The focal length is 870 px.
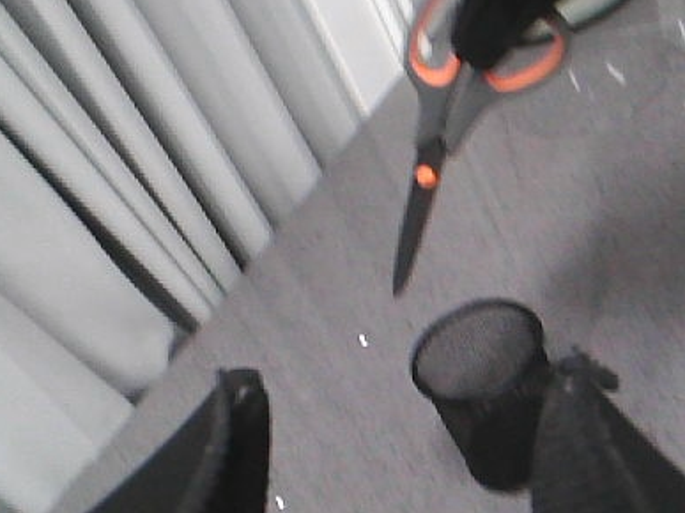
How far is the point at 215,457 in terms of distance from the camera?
90 mm

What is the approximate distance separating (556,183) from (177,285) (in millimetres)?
393

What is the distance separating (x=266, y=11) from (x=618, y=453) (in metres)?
0.97

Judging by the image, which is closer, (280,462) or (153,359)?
(280,462)

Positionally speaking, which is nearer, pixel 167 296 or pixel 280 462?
pixel 280 462

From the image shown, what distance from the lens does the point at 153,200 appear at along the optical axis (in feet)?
2.90

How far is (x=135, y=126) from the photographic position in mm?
859

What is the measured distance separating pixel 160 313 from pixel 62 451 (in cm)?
18.0

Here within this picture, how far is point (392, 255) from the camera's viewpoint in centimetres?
85.8

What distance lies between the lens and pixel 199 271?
93.0 centimetres

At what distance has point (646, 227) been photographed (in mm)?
724

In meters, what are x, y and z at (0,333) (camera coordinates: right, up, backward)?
(-0.268, -0.059, -0.723)

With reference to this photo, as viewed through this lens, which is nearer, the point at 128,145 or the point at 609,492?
the point at 609,492

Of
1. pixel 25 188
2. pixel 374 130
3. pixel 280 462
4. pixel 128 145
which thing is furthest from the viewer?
pixel 374 130

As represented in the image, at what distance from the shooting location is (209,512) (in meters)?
0.09

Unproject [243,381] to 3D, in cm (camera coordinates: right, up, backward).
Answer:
(-1.2, -1.5, -11.0)

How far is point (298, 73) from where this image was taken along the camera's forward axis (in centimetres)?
104.8

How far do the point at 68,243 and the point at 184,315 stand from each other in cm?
16.1

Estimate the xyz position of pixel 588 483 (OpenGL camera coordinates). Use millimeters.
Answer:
(25, -23, -91)

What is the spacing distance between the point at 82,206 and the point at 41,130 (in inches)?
3.43

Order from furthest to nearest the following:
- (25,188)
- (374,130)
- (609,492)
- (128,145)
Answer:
(374,130)
(128,145)
(25,188)
(609,492)

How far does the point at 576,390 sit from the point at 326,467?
0.59 m

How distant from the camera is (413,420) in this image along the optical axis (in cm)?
67.3
